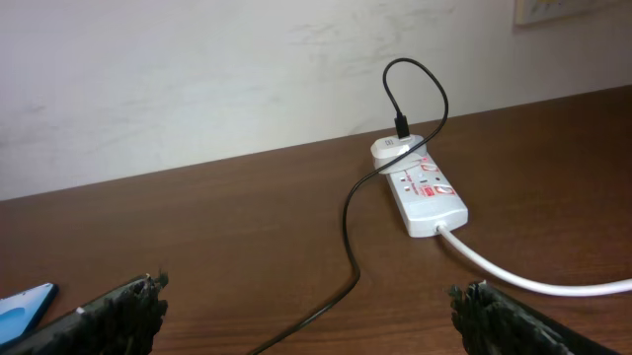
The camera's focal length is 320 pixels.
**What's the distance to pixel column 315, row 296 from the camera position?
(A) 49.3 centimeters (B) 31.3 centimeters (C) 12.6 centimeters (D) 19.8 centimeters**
B

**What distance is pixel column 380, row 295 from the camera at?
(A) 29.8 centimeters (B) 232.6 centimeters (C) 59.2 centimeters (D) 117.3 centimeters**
A

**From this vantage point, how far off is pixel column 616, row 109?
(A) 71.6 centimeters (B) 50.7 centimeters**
B

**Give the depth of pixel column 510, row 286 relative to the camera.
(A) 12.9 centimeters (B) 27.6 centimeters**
B

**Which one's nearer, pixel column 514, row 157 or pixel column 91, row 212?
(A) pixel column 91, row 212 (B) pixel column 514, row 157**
B

